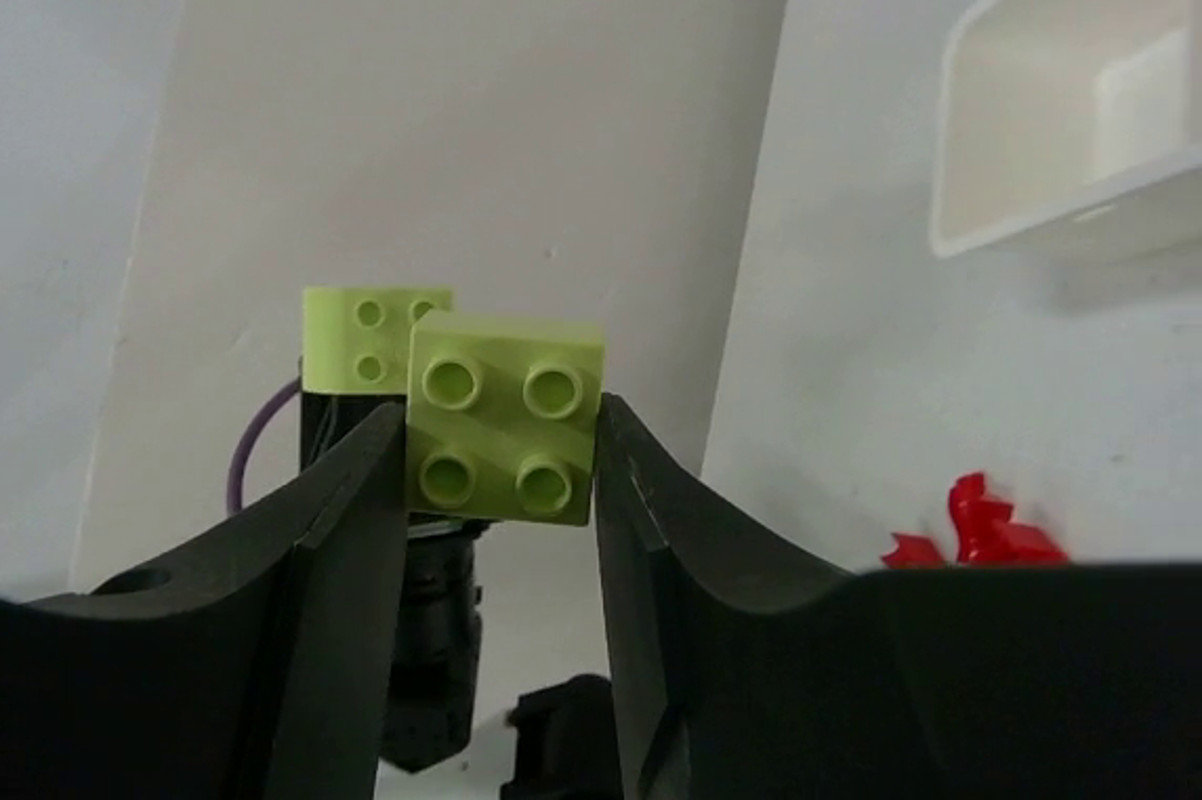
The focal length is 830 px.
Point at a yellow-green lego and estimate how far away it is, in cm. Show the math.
Pixel: (503, 389)
Edges: (494, 516), (510, 320)
Apparent size = sqrt((510 - 494)**2 + (516 - 320)**2) = 197 px
Real size ~ 3.2 cm
Depth = focal length * real size / apparent size = 830 * 3.2 / 197 = 13.5 cm
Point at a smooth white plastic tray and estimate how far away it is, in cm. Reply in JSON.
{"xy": [1068, 158], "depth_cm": 31.5}
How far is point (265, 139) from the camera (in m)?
0.771
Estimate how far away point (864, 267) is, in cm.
50.1
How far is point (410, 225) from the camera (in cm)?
78.6
